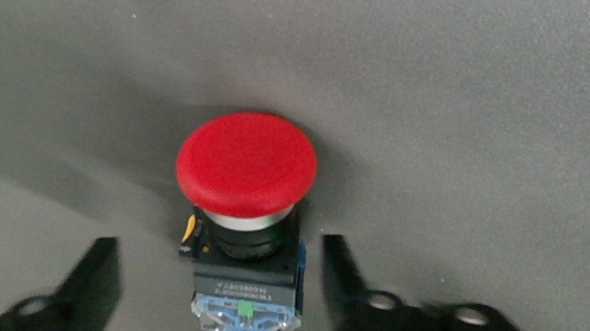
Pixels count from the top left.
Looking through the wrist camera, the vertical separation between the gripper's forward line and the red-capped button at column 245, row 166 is five centimetres up.
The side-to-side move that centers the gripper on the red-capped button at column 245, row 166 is one centimetre to the right.
